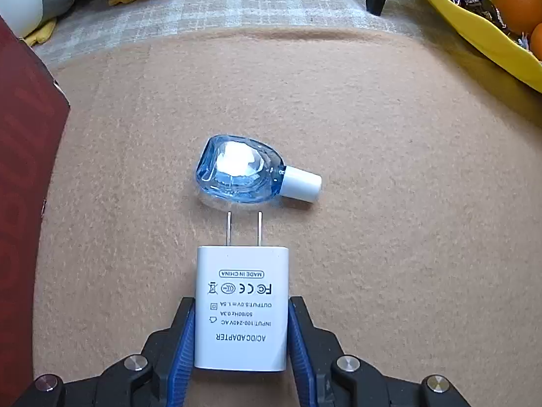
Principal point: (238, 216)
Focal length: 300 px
Operator: In centimetres, what is the displacement from the camera's optical center to the small blue bottle? Use the axes x right, y down, z forward.
Robot: (-0.1, -2.6, 13.2)
Operator: I need the 3D location of the white AC adapter in the camera's coordinate frame (x right, y down, z forward). What is it in centimetres?
Robot: (0.0, 1.9, 10.7)
